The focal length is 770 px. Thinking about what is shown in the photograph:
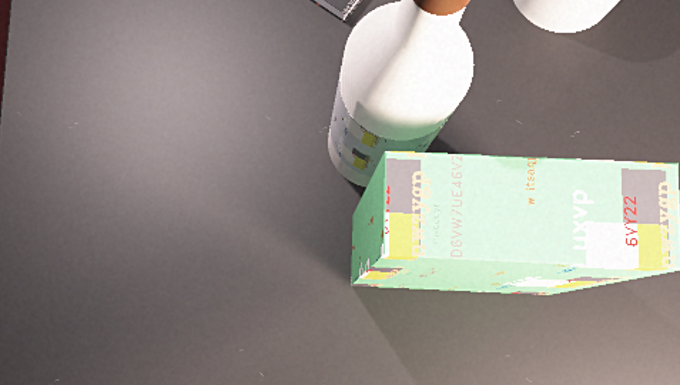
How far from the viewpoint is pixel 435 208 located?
41.2 cm

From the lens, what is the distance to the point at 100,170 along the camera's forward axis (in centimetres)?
61.9

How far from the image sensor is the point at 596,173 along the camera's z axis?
422 mm

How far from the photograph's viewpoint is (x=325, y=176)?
0.630 meters

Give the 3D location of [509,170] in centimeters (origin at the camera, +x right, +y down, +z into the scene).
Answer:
(9.0, -1.2, 41.9)

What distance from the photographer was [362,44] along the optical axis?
17.06 inches

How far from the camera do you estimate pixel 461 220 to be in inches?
16.21

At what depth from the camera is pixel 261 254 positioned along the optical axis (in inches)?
24.18

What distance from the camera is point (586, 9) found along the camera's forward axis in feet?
2.040

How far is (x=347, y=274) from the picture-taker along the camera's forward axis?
616 mm

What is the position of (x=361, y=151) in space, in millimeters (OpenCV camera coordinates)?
(14, -28, 534)
